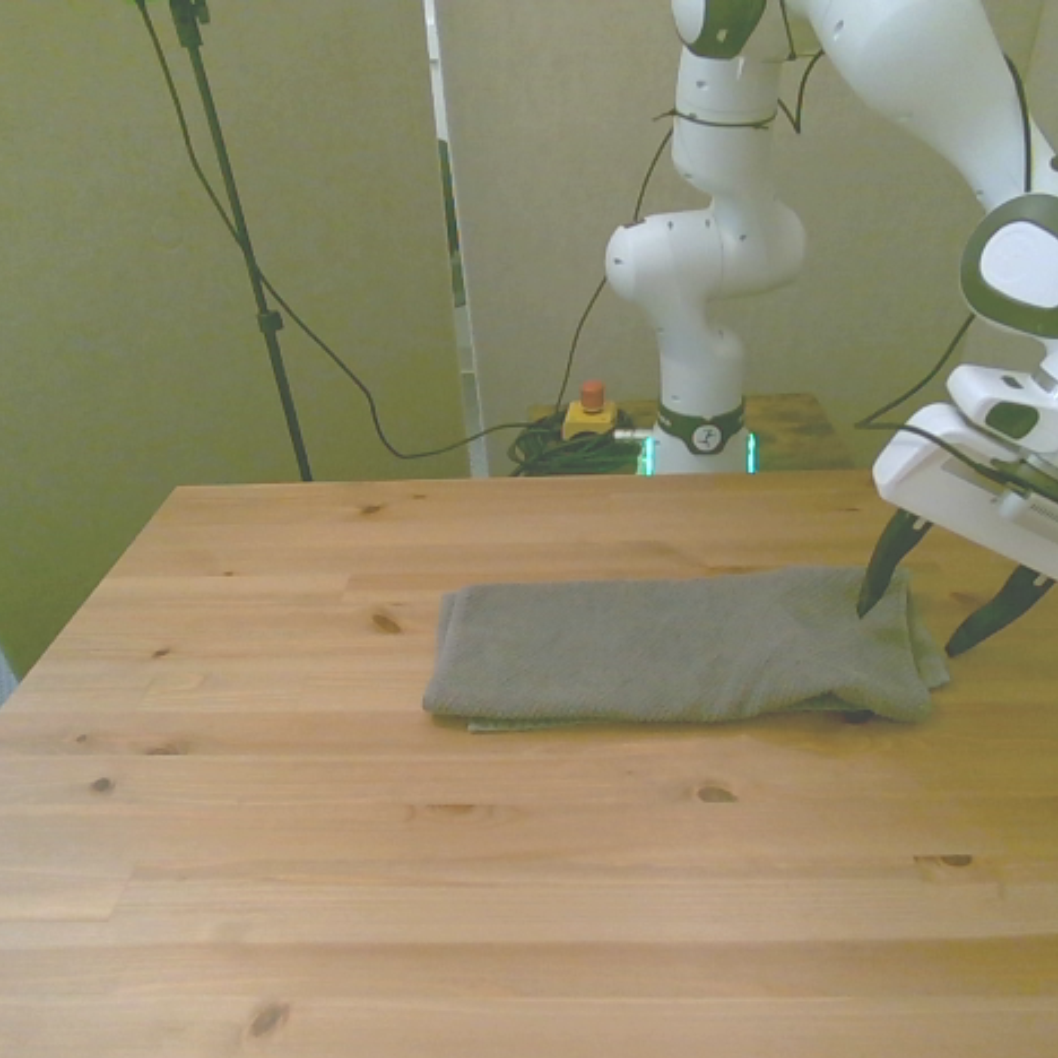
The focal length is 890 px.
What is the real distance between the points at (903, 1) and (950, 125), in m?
0.11
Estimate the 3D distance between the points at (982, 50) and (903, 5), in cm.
7.2
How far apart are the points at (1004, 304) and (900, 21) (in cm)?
23.2
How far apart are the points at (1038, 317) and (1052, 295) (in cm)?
1.6
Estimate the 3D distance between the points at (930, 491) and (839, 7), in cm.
37.8
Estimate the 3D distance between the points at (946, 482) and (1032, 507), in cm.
6.5
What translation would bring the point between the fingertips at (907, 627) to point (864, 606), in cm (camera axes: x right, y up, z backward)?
-4.1, 1.8, 1.9
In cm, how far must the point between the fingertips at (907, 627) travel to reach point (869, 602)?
4.8
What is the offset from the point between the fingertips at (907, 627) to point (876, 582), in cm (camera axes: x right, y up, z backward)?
-3.6, 3.8, 3.1
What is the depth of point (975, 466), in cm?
62.5
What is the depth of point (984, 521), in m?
0.64
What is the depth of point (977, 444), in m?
0.61
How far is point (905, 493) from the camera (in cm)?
63.7
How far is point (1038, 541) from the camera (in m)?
0.65
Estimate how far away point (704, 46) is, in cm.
80.0
